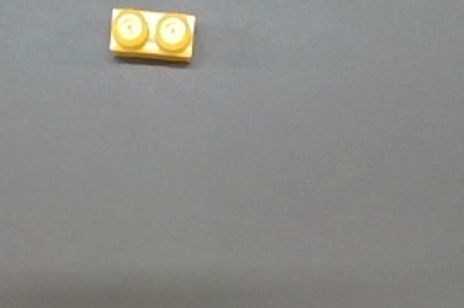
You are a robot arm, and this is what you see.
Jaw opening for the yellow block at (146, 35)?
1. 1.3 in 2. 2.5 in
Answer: 1
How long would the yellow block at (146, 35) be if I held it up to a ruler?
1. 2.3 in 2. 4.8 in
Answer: 1
